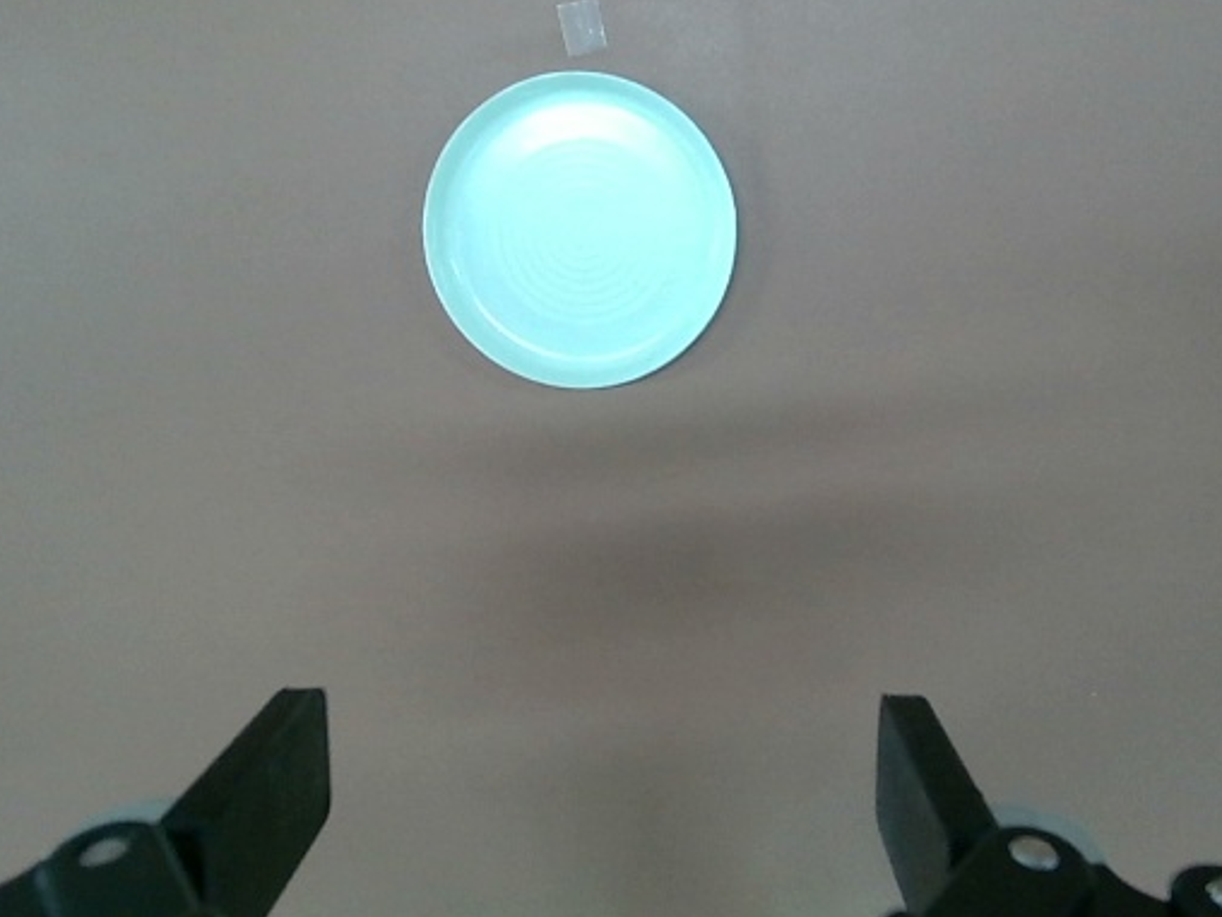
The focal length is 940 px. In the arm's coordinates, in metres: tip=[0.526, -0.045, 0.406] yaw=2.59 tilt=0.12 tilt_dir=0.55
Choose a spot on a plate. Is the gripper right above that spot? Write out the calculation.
Plate: pixel (578, 217)
Spot straight below the gripper: (682, 337)
Gap right in the picture: about -0.062 m
Gap up in the picture: about 0.071 m
Picture right, in the arm's axes = (cos(yaw), sin(yaw)) = (cos(2.59), sin(2.59)) = (-0.852, 0.524)
Picture up, in the arm's axes = (-sin(yaw), cos(yaw)) = (-0.524, -0.852)
Move = gap right * picture right + gap up * picture up = -0.062 * (-0.852, 0.524) + 0.071 * (-0.524, -0.852) = (0.016, -0.093) m
Target = tip + move = (0.526, -0.045) + (0.016, -0.093) = (0.542, -0.138) m
Distance to move = sqrt(0.016^2 + (-0.093)^2) = 0.094 m
Lined up (within 0.02 m)? 0.094 >= 0.02, so no
